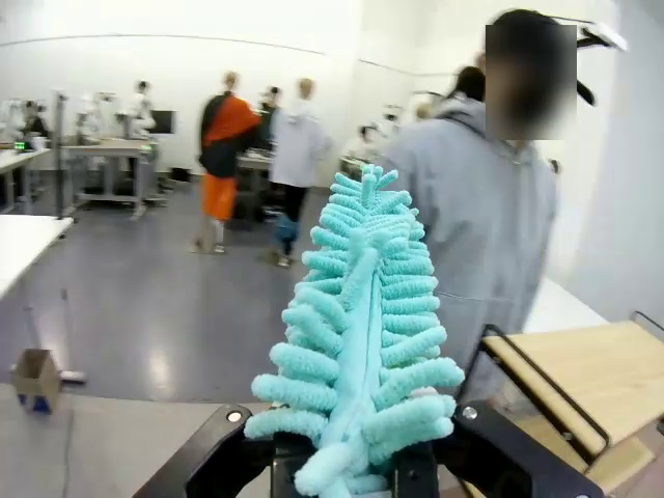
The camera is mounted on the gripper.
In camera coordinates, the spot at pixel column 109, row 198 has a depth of 4.32 meters.
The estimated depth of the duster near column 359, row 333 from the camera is 0.12 meters.
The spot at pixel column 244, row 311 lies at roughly 2.77 meters from the camera.
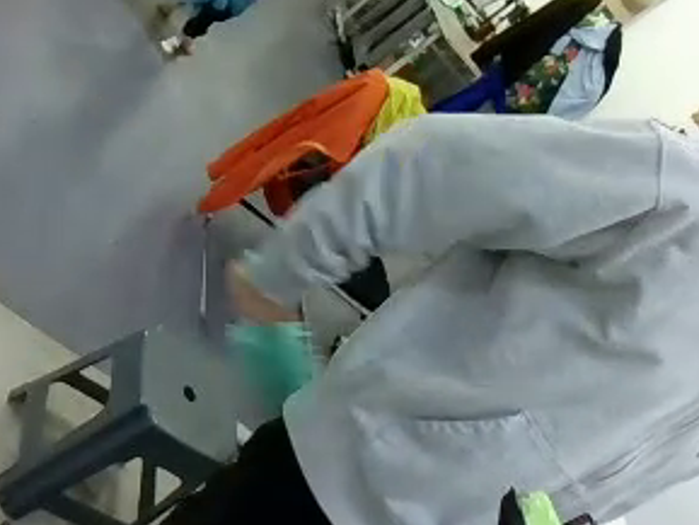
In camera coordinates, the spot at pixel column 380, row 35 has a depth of 5.60 meters.
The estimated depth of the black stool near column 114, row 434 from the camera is 1.62 meters.
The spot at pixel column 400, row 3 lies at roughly 5.78 meters from the camera.
